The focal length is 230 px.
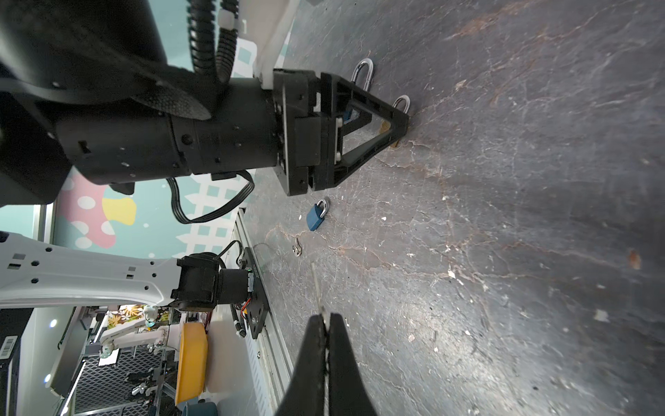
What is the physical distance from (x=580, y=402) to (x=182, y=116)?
226 mm

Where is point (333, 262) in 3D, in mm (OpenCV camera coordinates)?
(7, 68, 265)

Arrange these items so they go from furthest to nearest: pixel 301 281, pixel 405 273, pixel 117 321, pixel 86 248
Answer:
1. pixel 117 321
2. pixel 86 248
3. pixel 301 281
4. pixel 405 273

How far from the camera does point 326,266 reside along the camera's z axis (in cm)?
27.5

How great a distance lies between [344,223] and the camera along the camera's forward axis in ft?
0.854

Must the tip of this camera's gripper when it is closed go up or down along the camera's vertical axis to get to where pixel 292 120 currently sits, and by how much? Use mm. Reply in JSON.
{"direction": "up", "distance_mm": 91}

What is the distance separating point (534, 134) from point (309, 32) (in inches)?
18.20

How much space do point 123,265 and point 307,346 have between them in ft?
1.252

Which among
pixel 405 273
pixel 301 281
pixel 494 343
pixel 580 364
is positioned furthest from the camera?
pixel 301 281

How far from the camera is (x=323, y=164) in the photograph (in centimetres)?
14.5

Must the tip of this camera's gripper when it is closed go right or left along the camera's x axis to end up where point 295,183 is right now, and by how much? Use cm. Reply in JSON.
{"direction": "left", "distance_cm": 1.8}

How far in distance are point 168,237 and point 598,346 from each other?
32.16 inches

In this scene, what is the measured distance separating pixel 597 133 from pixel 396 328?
6.31 inches

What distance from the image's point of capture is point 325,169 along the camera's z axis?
14.7 centimetres

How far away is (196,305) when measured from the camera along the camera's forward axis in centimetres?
38.6

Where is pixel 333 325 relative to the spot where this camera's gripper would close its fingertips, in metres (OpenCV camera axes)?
(0.003, -0.008, -0.011)

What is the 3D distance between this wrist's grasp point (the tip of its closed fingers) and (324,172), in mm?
85

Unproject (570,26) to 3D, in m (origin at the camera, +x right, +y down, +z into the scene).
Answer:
(0.129, -0.085, 0.123)

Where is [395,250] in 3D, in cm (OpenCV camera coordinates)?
(5.7, 4.0, 19.5)

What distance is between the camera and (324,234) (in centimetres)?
29.1

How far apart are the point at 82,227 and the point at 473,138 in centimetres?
83.6

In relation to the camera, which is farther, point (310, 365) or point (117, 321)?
point (117, 321)

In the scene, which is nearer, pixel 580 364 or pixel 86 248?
pixel 580 364

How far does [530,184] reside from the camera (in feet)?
0.413

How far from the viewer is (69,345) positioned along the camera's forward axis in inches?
28.55

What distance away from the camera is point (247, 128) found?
0.139 m

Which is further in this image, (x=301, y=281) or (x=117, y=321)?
(x=117, y=321)
